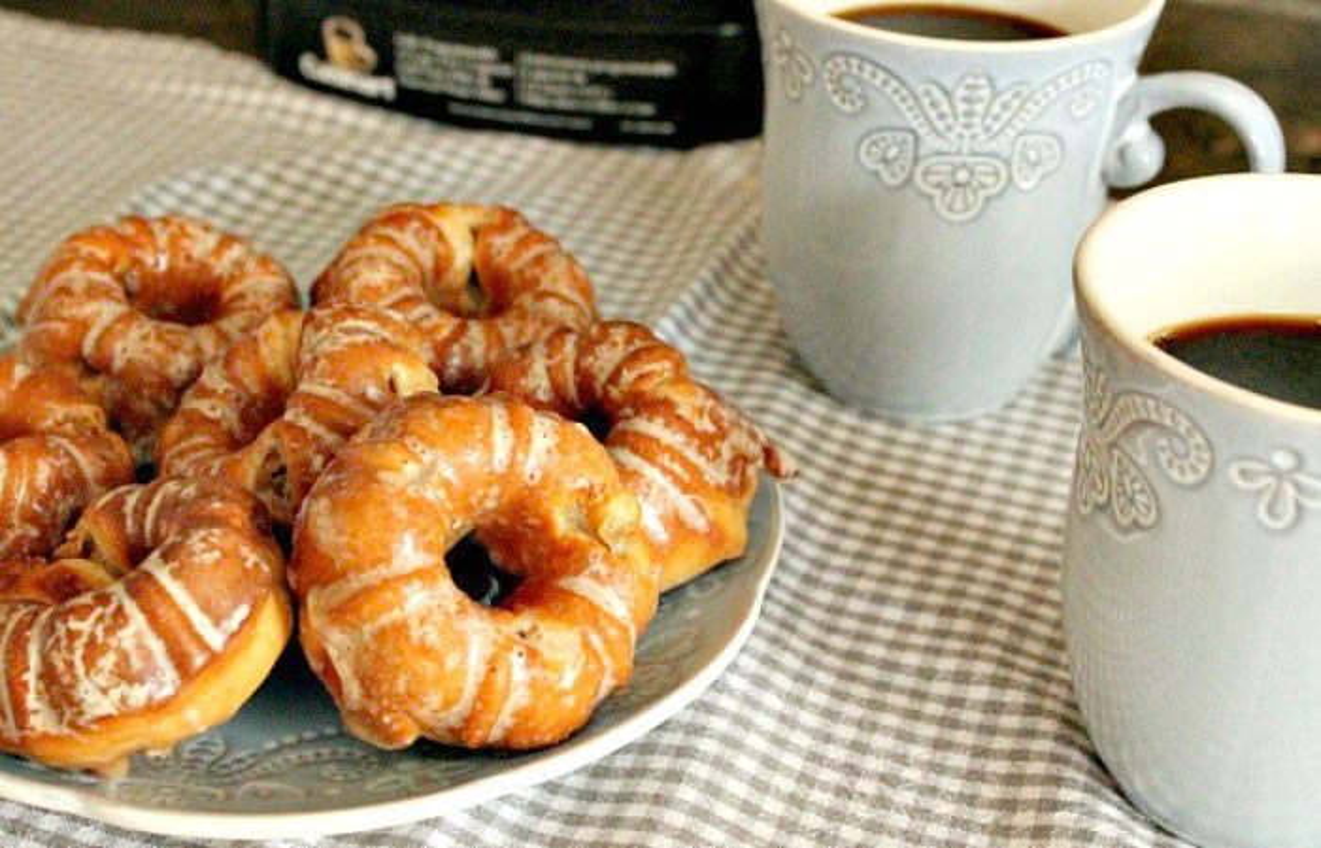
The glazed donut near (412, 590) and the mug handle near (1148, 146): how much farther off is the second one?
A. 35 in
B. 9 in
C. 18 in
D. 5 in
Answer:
D
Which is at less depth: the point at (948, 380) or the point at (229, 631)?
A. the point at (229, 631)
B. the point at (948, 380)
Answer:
A
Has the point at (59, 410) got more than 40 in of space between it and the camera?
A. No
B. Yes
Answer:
A
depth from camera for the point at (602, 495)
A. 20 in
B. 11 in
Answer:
A
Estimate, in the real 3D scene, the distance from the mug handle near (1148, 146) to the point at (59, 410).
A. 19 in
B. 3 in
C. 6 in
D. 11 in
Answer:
D
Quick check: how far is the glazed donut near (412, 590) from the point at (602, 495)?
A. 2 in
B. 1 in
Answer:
A
